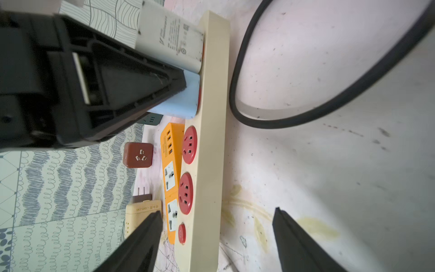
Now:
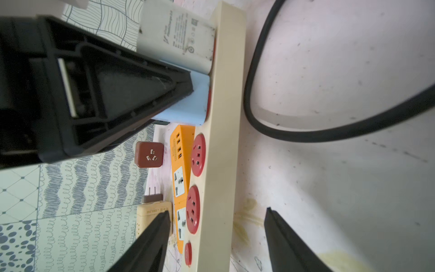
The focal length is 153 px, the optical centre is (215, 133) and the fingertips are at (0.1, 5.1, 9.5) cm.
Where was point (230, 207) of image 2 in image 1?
[219, 192]
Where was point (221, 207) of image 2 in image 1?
[210, 190]
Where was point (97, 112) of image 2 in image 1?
[104, 102]
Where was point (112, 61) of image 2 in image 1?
[115, 57]
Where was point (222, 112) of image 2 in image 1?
[210, 105]
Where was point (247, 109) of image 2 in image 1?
[232, 104]
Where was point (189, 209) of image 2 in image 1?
[181, 194]
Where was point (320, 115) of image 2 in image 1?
[290, 107]
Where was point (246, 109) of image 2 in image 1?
[232, 104]
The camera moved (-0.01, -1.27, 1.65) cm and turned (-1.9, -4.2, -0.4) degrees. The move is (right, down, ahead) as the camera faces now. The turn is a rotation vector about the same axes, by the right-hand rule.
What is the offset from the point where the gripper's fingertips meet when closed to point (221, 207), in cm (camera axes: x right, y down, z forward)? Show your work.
Same point in image 1: (210, 190)
Lens distortion: small
With the camera's turn undone = (210, 190) rotated by (1.9, 4.2, 0.4) degrees = (221, 184)
Parallax in y = 184 - 207 = -23 px
Pixels from centre = 184 - 133 = 51 px
Depth = (focal length * move down - pixels from centre * move ahead) / parallax = (153 * (-1.27) - 51 * 1.65) / (-23) = (-194.31 - 84.15) / (-23) = -278.46 / (-23) = 12.1 cm
Right of the camera ≈ 0.5 cm
Down from the camera ≈ 5.5 cm
From the fingertips = (right, down, depth) - fingertips = (0.5, 5.5, 12.1) - (0.1, 5.1, 9.5) = (0.4, 0.4, 2.6) cm
Between the fingers? no
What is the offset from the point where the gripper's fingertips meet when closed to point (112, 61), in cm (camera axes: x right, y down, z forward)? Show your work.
Same point in image 1: (115, 57)
Lens distortion: small
With the camera's turn undone = (115, 57) rotated by (1.9, 4.2, 0.4) degrees = (129, 53)
Parallax in x = 129 - 112 = 17 px
Pixels from centre = 129 - 215 = -86 px
Depth = (focal length * move right - pixels from centre * move ahead) / parallax = (153 * (-0.01) - (-86) * 1.65) / 17 = (-1.53 - (-141.9)) / 17 = 140.37 / 17 = 8.3 cm
Right of the camera ≈ -5.6 cm
Down from the camera ≈ -3.6 cm
From the fingertips = (right, down, depth) - fingertips = (-5.6, -3.6, 8.3) - (0.1, 5.1, 9.5) = (-5.7, -8.7, -1.2) cm
Between the fingers? no
